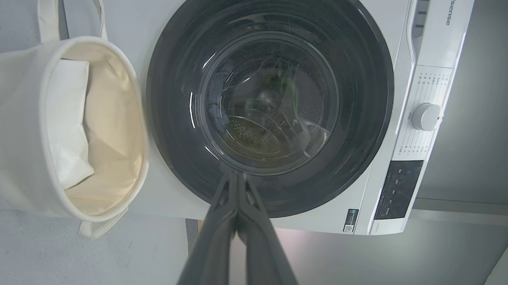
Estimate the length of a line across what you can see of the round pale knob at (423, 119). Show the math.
True size ≈ 5.5 cm
Edges: (422, 130), (427, 103)
Size in pixels = sqrt((427 - 422)^2 + (130 - 103)^2) = 27 px
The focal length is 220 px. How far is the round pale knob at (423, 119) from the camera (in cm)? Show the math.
Distance from the camera = focal length * true size / size in pixels = 220 * 5.5 / 27 = 44.8 cm
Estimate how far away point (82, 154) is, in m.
0.45
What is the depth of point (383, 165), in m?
0.49
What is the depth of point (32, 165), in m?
0.25
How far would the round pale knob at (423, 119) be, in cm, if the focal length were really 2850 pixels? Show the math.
Distance from the camera = focal length * true size / size in pixels = 2850 * 5.5 / 27 = 580.6 cm
